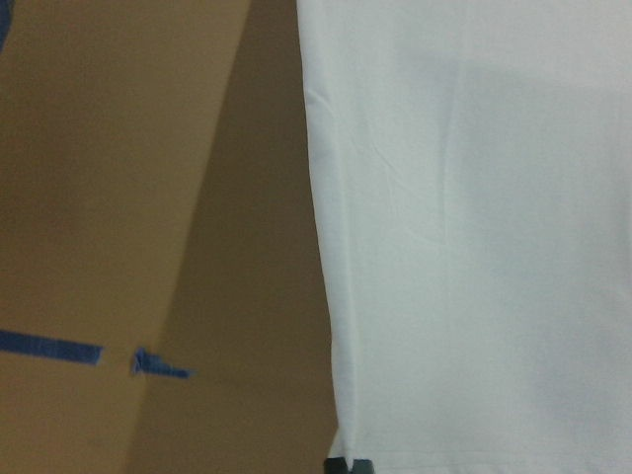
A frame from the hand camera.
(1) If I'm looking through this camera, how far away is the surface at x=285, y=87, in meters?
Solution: 0.284 m
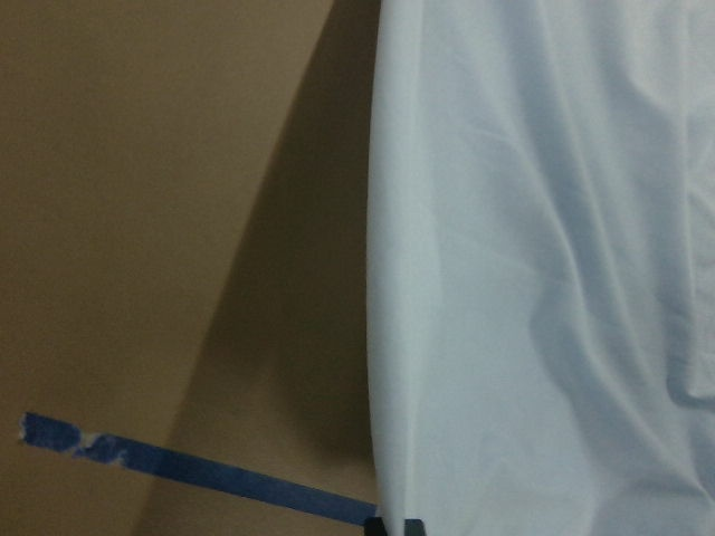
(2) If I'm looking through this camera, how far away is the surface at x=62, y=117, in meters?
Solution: 0.185 m
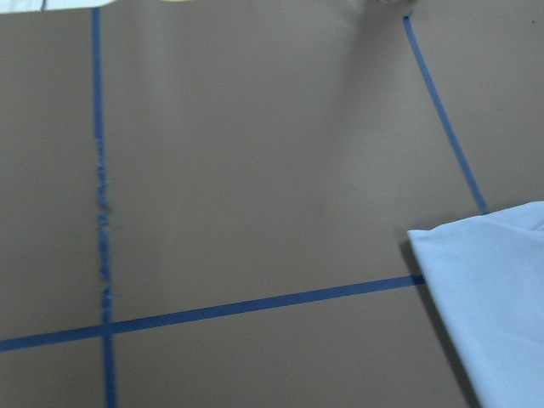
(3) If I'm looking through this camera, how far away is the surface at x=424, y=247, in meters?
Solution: 0.400 m
